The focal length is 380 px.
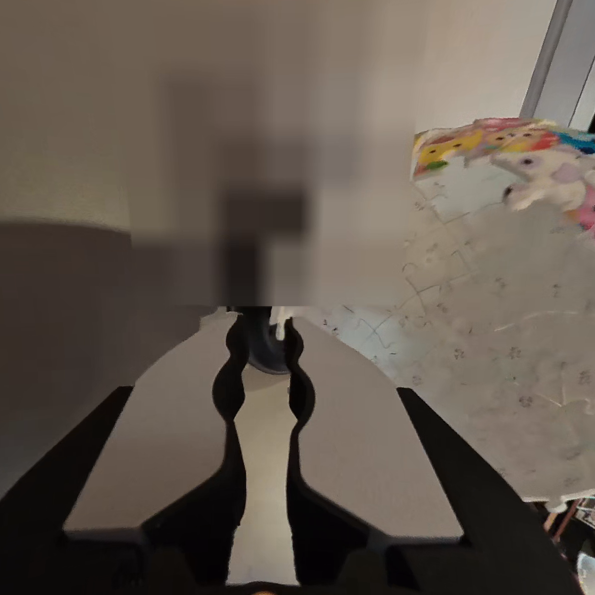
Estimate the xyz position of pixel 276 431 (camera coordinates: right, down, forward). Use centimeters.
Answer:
(-1.2, 7.4, 19.8)

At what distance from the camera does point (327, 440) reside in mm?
77

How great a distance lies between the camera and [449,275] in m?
0.10

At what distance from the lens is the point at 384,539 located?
58 millimetres

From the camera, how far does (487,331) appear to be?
0.10 meters

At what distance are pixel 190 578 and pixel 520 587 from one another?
0.05 meters

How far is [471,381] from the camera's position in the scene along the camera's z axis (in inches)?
4.02

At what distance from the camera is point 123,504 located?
0.195 ft

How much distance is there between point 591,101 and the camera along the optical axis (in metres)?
0.40

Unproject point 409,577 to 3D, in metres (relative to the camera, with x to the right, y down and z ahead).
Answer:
(0.017, 0.043, 0.054)

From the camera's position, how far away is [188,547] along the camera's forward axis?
62 millimetres

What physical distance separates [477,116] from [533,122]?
0.537 ft

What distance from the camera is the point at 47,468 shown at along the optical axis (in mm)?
64

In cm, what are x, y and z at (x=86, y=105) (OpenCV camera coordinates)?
(-5.4, -4.7, 10.1)
